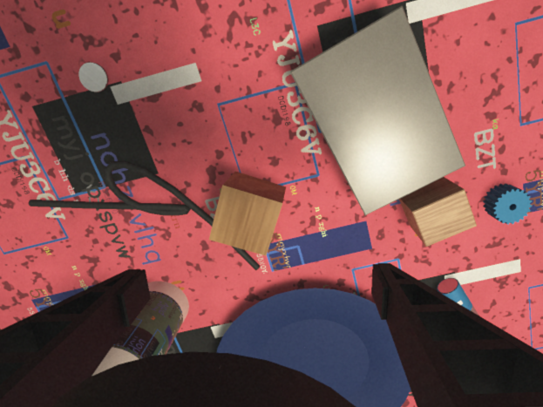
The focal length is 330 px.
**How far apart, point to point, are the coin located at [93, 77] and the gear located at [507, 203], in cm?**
Roughly 30.9 cm in a straight line.

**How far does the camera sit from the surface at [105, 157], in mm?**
Looks like 264 mm.

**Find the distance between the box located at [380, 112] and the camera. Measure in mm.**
195 mm from the camera.

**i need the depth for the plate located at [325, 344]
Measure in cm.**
Approximately 29.5 cm.

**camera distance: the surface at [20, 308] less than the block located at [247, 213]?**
no

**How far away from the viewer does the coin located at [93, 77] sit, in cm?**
I'd say 24.4 cm.

